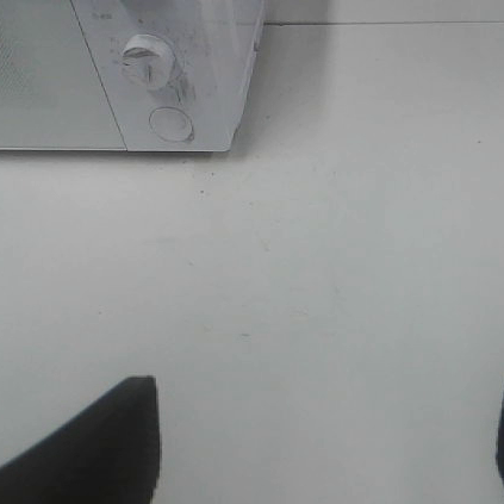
How wide is the button located at (169, 124) where the fingers would close on it in cm?
3.5

what's the real distance the button located at (169, 124) to the knob located at (149, 60)
[cm]
7.2

